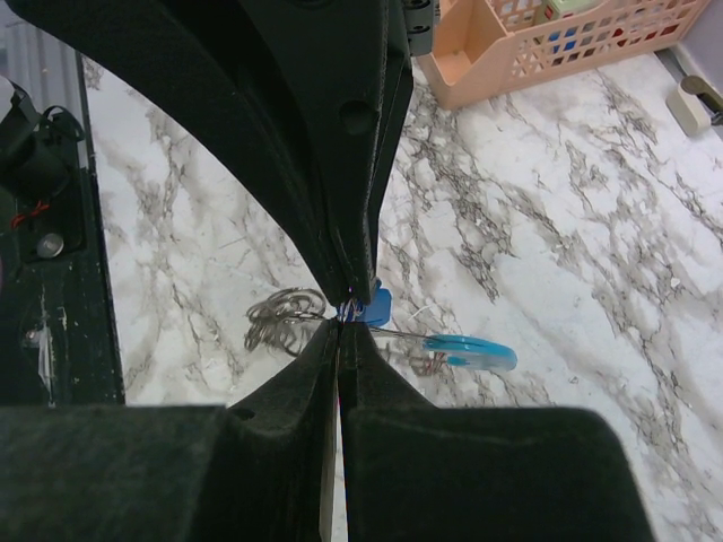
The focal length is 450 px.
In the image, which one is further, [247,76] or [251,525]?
[247,76]

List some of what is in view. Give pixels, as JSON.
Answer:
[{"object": "dark-blue tag", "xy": [375, 303]}]

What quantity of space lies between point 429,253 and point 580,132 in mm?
238

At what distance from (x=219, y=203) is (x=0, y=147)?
0.666ft

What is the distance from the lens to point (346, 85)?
8.2 centimetres

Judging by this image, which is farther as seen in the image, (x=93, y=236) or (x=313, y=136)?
(x=93, y=236)

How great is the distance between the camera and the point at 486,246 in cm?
47.2

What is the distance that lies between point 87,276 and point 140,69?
1.598ft

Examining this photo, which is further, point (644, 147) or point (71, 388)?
point (644, 147)

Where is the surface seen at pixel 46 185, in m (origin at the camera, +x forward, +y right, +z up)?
(0.496, -0.357, 0.099)

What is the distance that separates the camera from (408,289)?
1.507ft

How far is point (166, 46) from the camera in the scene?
70 mm

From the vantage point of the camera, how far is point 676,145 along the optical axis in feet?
1.662

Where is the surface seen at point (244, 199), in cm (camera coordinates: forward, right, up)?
(50.7, -13.6, 8.4)

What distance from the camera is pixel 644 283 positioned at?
1.475 feet

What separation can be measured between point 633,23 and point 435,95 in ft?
0.769

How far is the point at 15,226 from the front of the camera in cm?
50.2

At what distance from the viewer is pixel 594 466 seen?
31mm
